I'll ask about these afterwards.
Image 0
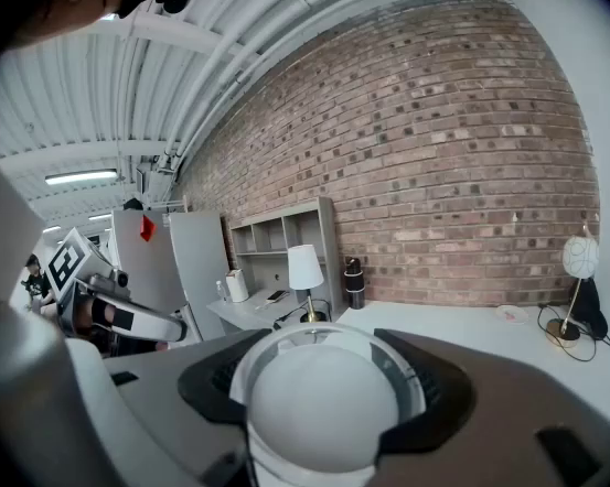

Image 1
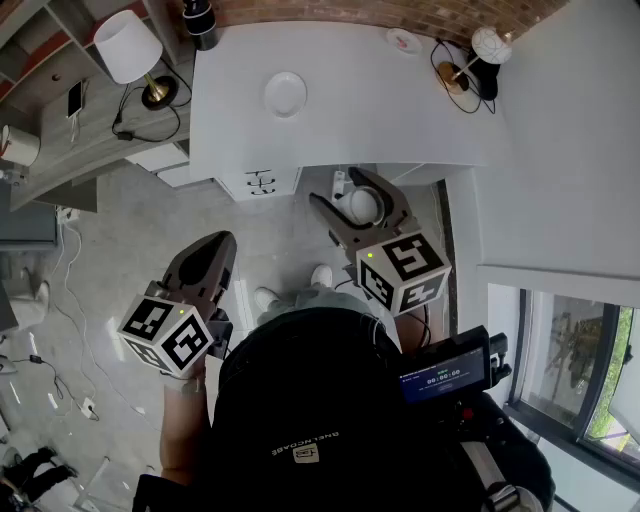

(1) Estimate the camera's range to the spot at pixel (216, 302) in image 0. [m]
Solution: 1.21
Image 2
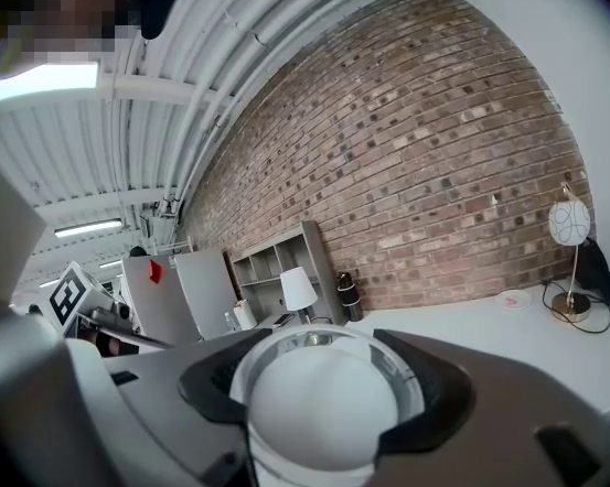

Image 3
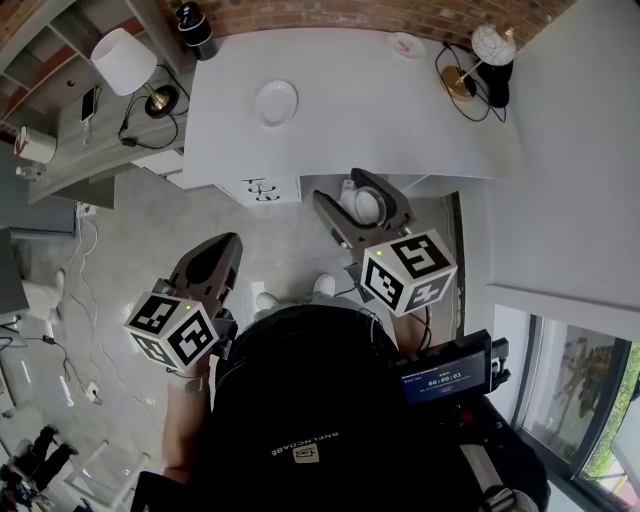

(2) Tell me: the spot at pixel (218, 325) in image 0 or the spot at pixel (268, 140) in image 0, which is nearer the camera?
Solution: spot at pixel (268, 140) in image 0
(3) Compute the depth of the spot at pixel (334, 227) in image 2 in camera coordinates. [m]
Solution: 0.90
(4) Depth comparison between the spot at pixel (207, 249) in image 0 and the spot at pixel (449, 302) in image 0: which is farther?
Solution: spot at pixel (207, 249) in image 0
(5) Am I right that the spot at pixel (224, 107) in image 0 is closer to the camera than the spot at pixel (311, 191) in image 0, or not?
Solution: no
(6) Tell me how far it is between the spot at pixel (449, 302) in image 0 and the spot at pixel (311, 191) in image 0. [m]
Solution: 0.94
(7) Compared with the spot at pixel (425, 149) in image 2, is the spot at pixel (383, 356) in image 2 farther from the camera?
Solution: no
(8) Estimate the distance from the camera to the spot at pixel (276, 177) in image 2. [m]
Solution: 1.14
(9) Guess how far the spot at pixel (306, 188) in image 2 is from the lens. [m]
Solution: 0.99
